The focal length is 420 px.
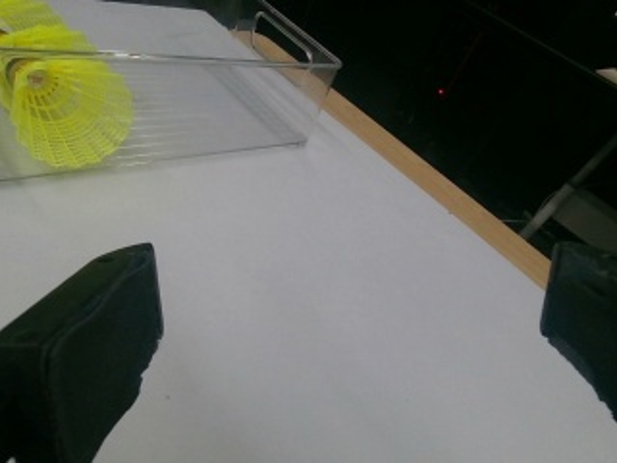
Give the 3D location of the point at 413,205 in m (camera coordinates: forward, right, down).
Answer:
(0.369, 0.093, -0.023)

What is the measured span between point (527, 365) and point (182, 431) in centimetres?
22.3

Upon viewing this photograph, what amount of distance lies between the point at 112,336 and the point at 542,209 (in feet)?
5.505

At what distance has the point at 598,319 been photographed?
75mm

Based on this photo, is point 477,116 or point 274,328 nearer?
point 274,328

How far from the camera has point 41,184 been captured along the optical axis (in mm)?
241

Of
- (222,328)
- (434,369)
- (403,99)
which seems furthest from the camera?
(403,99)

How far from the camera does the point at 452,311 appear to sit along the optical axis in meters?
0.287

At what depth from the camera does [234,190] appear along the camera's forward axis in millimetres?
298

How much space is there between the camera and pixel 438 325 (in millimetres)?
273

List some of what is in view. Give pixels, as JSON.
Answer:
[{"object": "bin", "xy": [294, 58]}]

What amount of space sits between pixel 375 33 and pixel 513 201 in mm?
793

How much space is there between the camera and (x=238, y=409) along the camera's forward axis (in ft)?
0.615

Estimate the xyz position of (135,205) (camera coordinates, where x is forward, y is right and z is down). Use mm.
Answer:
(254, -104, -16)

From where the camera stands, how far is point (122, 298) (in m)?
0.074

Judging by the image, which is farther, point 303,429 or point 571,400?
point 571,400

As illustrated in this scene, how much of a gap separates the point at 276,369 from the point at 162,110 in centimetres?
16.8

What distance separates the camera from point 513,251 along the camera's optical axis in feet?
1.344
